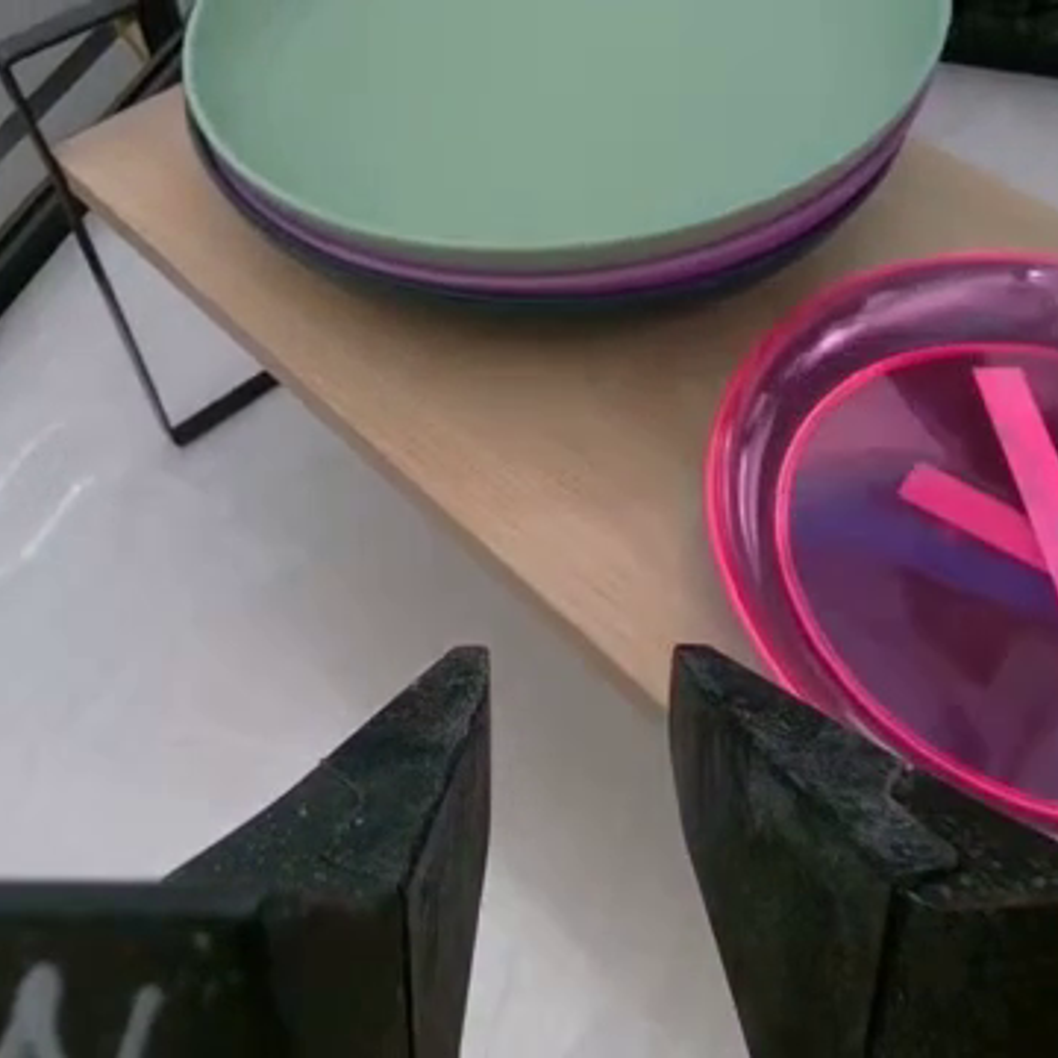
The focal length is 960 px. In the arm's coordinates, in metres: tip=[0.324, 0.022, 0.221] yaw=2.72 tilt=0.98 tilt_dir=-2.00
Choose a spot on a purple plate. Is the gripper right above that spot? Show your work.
Purple plate: pixel (586, 283)
Where the gripper would land: (529, 1035)
Error right in the picture ~ 0.010 m
Error up in the picture ~ 0.123 m
Picture right, in the arm's axes = (cos(yaw), sin(yaw)) = (cos(2.72), sin(2.72)) = (-0.912, 0.409)
Picture up, in the arm's axes = (-sin(yaw), cos(yaw)) = (-0.409, -0.912)
Move = error right * picture right + error up * picture up = 0.010 * (-0.912, 0.409) + 0.123 * (-0.409, -0.912) = (-0.059, -0.108) m
Goal = tip + move = (0.324, 0.022) + (-0.059, -0.108) = (0.265, -0.086) m
Length of the move = sqrt((-0.059)**2 + (-0.108)**2) = 0.123 m
Lined up (within 0.02 m)? 0.123 >= 0.02, so no
